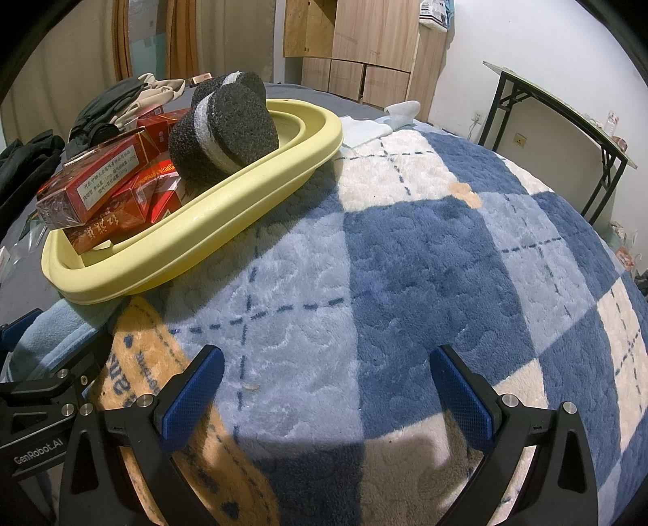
**I'd like the distance from the camera to the point at (173,344).**
10.9 cm

**If I'm looking through this camera, how far away is the point at (326,273)?**
13.9 cm

**Depth order question: does the point at (342,157) come after the point at (165,376) going away from the camera?**
Yes

**what's the real distance the point at (216,343) to the point at (326,273)**
7.0 cm

**Which object lies further away from the lens, the point at (383,181) or the point at (216,343)?**
The point at (383,181)

**Give me the depth of the point at (327,372).**
10.8 cm

**what's the real distance the point at (342,157) to the point at (327,372)**
17.4 cm

